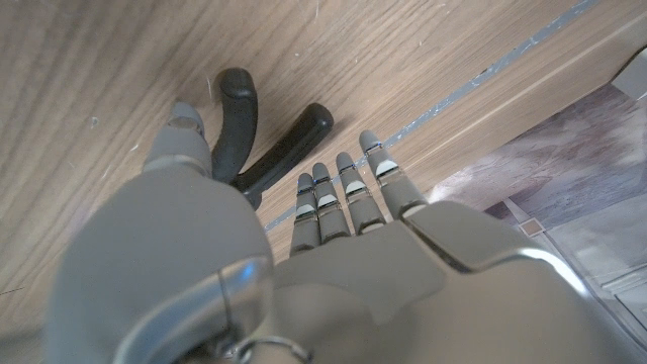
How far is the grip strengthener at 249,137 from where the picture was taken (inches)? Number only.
5.8
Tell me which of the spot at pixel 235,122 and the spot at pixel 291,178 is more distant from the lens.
spot at pixel 291,178
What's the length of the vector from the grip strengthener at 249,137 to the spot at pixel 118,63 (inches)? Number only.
2.7
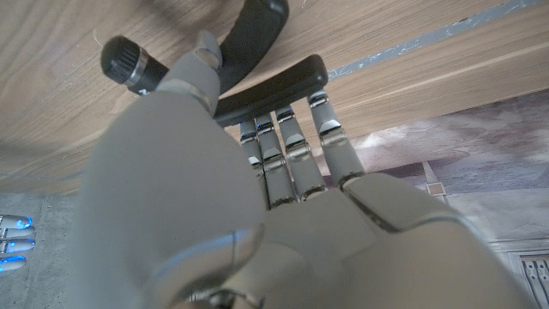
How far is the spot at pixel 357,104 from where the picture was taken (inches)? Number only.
12.8
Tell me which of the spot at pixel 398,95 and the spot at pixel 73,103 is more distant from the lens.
spot at pixel 398,95
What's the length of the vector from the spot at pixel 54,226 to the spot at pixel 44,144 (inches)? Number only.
19.9
